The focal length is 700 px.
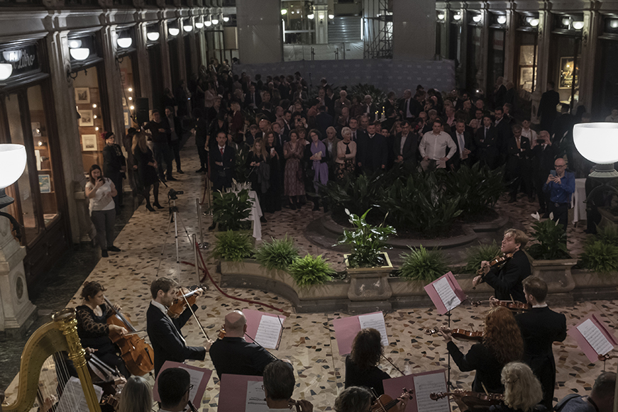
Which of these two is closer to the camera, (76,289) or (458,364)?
(458,364)

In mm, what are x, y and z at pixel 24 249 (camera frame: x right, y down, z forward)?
(-3735, 571, 9321)

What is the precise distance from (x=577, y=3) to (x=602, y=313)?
11.9 metres

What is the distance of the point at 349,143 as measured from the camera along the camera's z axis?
12.7 m

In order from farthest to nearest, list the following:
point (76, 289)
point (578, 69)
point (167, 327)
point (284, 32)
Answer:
point (284, 32)
point (578, 69)
point (76, 289)
point (167, 327)

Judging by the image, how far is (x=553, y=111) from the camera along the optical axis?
17946mm

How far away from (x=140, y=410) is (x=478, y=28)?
91.4 ft

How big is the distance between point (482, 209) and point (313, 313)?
13.7 ft

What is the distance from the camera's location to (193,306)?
29.3 feet

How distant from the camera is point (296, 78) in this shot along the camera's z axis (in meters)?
22.3

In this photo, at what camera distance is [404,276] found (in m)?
9.31

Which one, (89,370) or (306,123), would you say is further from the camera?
(306,123)

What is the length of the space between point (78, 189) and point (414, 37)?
17.8 meters

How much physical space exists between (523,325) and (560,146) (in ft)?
27.5

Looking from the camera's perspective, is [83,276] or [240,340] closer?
[240,340]

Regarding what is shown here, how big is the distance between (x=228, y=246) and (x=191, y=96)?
15.1m

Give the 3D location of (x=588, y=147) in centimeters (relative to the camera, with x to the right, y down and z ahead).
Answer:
(194, -41, 481)

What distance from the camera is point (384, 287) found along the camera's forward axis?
9.23m

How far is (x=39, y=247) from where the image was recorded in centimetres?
1063

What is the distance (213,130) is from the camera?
1518 cm

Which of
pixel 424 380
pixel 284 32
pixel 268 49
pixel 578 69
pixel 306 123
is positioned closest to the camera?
pixel 424 380

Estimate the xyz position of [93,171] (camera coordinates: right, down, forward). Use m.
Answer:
(-3.33, -0.52, 10.95)

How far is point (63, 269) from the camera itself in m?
11.0
